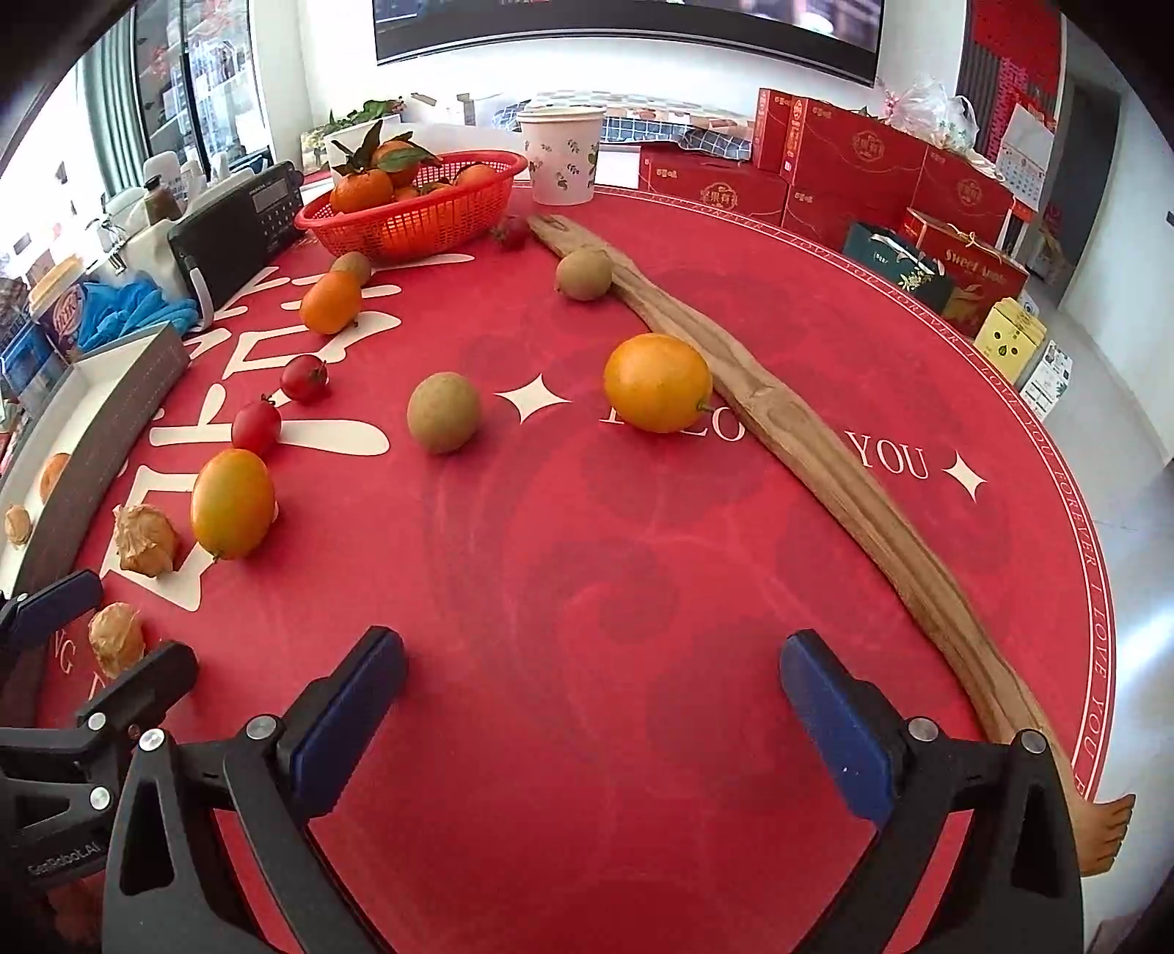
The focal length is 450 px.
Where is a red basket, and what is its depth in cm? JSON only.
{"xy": [418, 209], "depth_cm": 20.8}
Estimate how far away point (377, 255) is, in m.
0.235
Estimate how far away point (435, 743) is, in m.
0.099
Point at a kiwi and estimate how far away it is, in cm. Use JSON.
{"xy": [444, 412], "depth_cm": 13.9}
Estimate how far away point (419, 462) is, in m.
0.152
